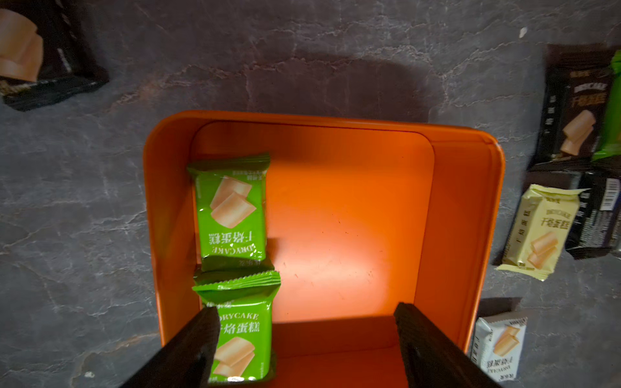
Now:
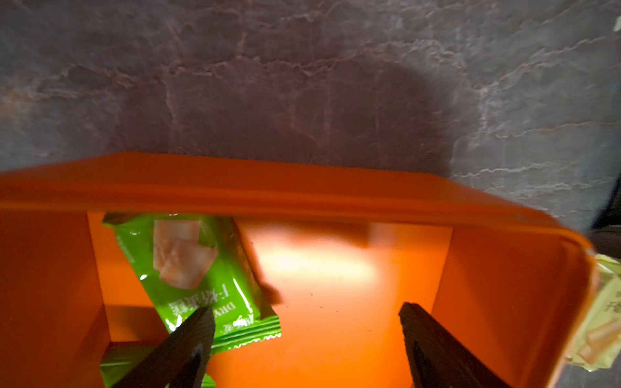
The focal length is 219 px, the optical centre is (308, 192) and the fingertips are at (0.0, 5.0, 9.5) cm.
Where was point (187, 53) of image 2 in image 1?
[260, 56]
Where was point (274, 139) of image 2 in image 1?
[313, 111]
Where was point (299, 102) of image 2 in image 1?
[329, 86]
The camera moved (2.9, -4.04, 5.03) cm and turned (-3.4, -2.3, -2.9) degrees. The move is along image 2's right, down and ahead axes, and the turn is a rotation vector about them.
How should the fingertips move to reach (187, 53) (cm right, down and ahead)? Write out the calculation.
Match in image 1: (260, 56)
Lens distortion: small
Corrected for the turn = (260, 56) rotated by (3.4, 2.3, 2.9) degrees = (275, 36)
Parallax in x = 275 - 187 = 88 px
Pixels from centre = 275 - 308 = -33 px
Depth = (focal length * move right - pixels from centre * move ahead) / parallax = (219 * 2.9 - (-33) * 5.03) / 88 = (635.1 - (-165.99)) / 88 = 801.09 / 88 = 9.1 cm
Right of the camera ≈ -5.1 cm
Down from the camera ≈ -5.4 cm
From the fingertips = (right, down, depth) - fingertips = (-5.1, -5.4, 9.1) - (0.0, 5.0, 9.5) = (-5.1, -10.4, -0.4) cm
Would closing now pinch that exact spot? no
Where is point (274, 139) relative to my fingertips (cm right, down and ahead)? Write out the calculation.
Match in image 1: (313, 111)
Lens distortion: small
Corrected for the turn = (313, 111) rotated by (3.4, 2.3, 2.9) degrees = (327, 96)
Parallax in x = 327 - 274 = 53 px
Pixels from centre = 327 - 308 = 19 px
Depth = (focal length * move right - pixels from centre * move ahead) / parallax = (219 * 2.9 - 19 * 5.03) / 53 = (635.1 - 95.57) / 53 = 539.53 / 53 = 10.2 cm
Right of the camera ≈ -1.6 cm
Down from the camera ≈ -2.3 cm
From the fingertips = (right, down, depth) - fingertips = (-1.6, -2.3, 10.2) - (0.0, 5.0, 9.5) = (-1.6, -7.3, 0.7) cm
Would closing now pinch that exact spot? no
